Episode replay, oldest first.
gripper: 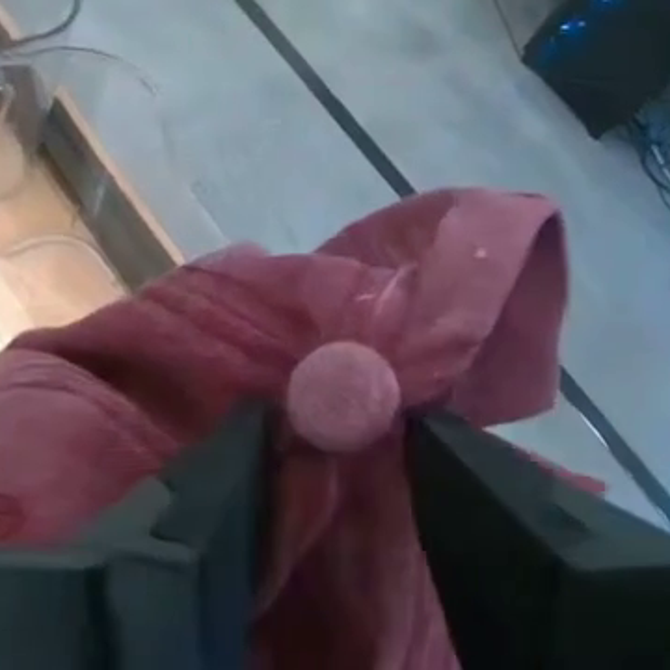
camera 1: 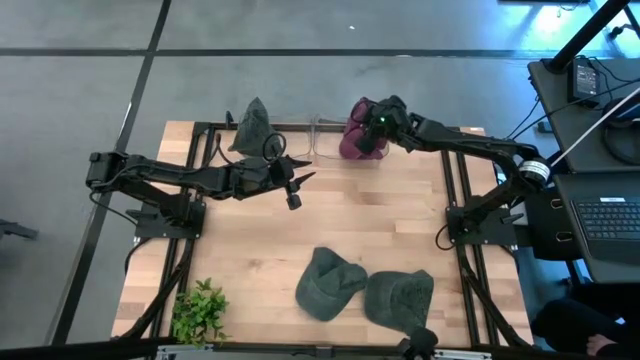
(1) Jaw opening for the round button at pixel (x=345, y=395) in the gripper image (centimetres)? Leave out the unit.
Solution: 1.8
